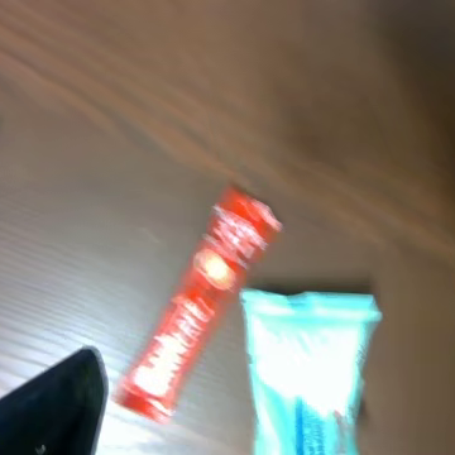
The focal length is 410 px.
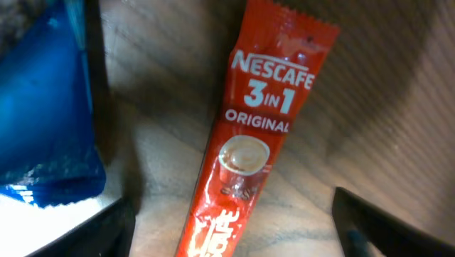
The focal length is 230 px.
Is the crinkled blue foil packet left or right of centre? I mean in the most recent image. left
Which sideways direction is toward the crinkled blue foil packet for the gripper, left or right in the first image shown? right
